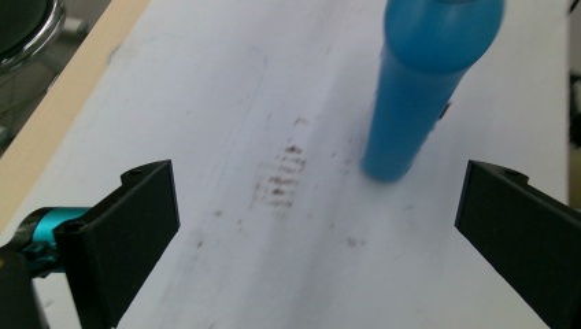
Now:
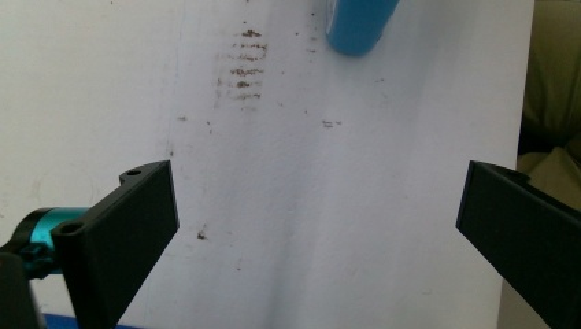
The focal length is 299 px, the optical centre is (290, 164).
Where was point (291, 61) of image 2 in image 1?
[325, 177]
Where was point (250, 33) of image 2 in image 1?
[292, 149]
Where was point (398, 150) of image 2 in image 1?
[423, 282]
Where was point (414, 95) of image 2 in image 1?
[443, 227]
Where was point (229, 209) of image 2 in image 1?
[240, 312]
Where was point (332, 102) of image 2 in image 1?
[359, 221]
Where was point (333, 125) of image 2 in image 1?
[357, 244]
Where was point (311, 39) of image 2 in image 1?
[346, 161]
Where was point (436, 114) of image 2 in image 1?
[466, 250]
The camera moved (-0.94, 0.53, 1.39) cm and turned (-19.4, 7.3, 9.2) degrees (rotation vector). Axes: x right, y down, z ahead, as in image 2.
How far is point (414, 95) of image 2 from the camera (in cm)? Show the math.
In image 1: (443, 227)
Lens distortion: small
Corrected for the turn = (443, 227) rotated by (19.4, -7.3, -9.2) degrees = (397, 103)
Shift in x = 397 − 414 = -17 px
Pixels from centre = 397 − 290 = 107 px
Depth = (focal length × move right − pixels from centre × move ahead) ÷ shift = (299 × (-0.94) − 107 × 1.39) ÷ (-17) = (-281.06 − 148.73) ÷ (-17) = -429.79 ÷ (-17) = 25.3 cm
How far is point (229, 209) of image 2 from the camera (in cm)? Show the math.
In image 1: (240, 312)
Lens distortion: small
Corrected for the turn = (240, 312) rotated by (19.4, -7.3, -9.2) degrees = (222, 211)
Shift in x = 222 − 229 = -7 px, too small to triangulate
Depth by eye ≈ 25.6 cm
